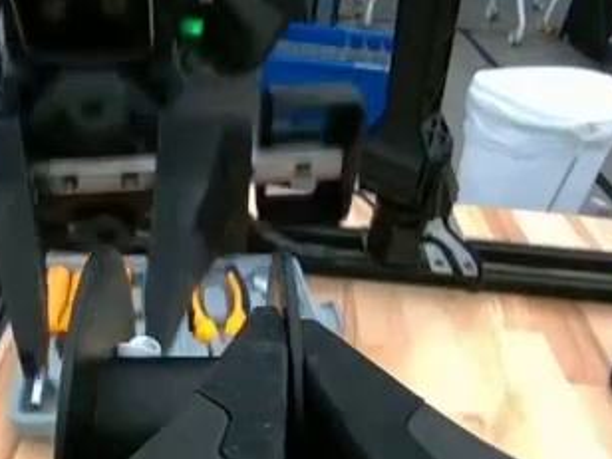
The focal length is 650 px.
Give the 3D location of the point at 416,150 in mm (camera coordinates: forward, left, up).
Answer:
(589, -95, 71)

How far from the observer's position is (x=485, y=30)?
4.444 m

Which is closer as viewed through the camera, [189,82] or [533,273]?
[189,82]

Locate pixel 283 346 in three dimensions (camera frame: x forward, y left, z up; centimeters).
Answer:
(9.0, 0.3, -1.6)

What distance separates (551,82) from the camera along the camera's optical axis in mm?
1817

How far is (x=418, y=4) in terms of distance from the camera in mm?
524

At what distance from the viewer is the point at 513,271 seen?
692mm

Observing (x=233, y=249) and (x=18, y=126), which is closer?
(x=18, y=126)

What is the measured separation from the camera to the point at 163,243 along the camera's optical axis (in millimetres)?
172

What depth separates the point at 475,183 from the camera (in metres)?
1.839

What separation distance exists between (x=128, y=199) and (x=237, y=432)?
0.166 m

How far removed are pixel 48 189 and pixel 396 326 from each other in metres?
0.455

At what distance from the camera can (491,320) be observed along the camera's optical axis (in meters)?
0.641

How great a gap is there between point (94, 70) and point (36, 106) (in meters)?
0.022

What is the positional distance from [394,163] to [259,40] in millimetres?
303

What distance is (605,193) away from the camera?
2618 mm

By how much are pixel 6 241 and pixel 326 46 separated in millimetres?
2053

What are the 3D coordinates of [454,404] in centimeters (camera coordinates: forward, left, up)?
(54.1, -11.8, -14.3)

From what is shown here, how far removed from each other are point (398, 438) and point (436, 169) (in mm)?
551

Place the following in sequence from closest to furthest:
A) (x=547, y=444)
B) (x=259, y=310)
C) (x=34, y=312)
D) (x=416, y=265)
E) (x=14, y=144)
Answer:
(x=259, y=310)
(x=34, y=312)
(x=14, y=144)
(x=547, y=444)
(x=416, y=265)

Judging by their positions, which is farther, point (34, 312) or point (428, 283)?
point (428, 283)

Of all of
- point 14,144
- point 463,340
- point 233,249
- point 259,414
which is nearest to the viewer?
point 259,414

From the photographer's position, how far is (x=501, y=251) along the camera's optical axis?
2.356ft
